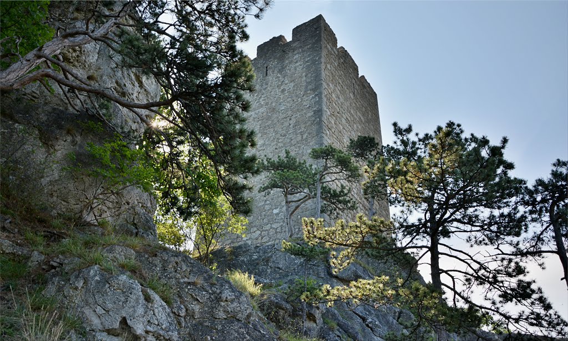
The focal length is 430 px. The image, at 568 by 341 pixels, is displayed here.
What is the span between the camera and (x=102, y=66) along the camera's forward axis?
7.20m

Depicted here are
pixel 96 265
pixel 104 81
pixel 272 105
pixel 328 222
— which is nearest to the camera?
pixel 96 265

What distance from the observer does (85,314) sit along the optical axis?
3.71 m

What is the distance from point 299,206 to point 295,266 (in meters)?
2.19

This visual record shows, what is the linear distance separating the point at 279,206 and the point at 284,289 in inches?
188

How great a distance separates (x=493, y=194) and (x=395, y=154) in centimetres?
285

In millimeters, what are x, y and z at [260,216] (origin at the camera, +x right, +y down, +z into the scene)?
(-702, 1363, 12695)

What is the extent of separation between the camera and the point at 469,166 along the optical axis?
567 centimetres

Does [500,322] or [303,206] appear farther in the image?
[303,206]

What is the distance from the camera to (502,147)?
18.8 feet

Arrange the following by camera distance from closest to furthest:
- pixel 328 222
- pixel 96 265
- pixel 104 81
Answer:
pixel 96 265 < pixel 104 81 < pixel 328 222

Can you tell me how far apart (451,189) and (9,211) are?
5.49m

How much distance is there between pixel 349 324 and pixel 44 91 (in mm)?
6273

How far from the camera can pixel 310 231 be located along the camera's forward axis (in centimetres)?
644

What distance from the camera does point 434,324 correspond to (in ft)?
18.0

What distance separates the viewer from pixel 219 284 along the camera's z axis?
5195mm

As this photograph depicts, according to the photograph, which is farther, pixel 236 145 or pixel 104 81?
pixel 104 81

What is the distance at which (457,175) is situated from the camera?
5797 mm

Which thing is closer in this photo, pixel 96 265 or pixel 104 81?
pixel 96 265

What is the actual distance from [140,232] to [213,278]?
169cm

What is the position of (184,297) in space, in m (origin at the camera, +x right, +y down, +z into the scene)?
(-1.10, 1.41, 4.72)

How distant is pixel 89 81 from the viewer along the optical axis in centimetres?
660

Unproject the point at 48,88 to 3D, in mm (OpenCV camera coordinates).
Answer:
(-3188, -1108, 5770)
